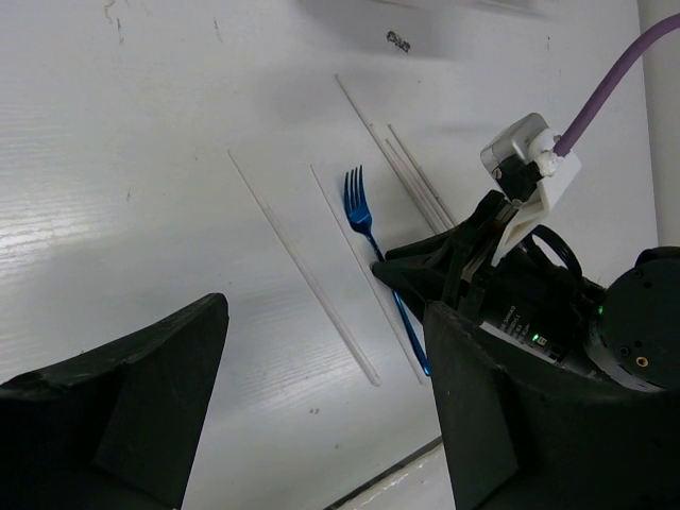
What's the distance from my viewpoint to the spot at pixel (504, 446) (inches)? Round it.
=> Looks like 3 in.
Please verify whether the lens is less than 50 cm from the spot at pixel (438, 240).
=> Yes
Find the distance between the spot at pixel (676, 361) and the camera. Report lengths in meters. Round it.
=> Looks like 0.18 m.
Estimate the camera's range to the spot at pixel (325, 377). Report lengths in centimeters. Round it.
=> The spot at pixel (325, 377) sits about 34 cm away.
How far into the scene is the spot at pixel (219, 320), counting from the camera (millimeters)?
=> About 142 mm.
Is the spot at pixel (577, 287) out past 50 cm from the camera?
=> No
